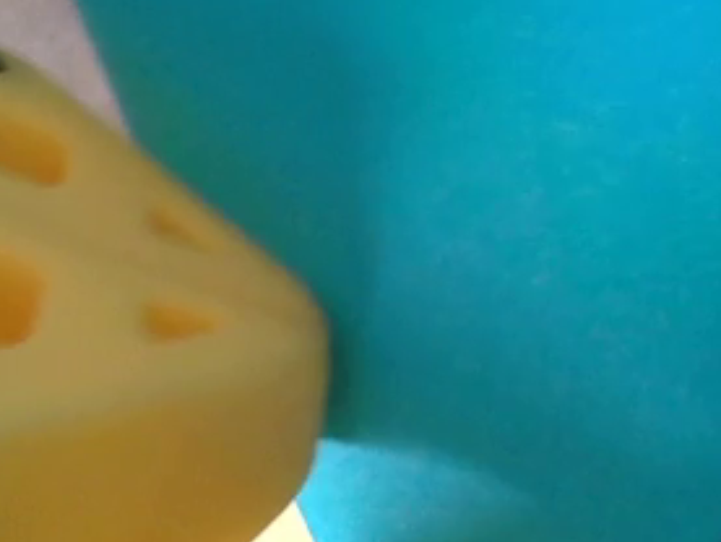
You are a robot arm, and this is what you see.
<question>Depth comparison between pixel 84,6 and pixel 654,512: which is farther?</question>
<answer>pixel 84,6</answer>
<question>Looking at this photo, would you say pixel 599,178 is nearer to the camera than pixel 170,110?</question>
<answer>yes</answer>
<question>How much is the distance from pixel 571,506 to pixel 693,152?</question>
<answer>1.1 inches</answer>
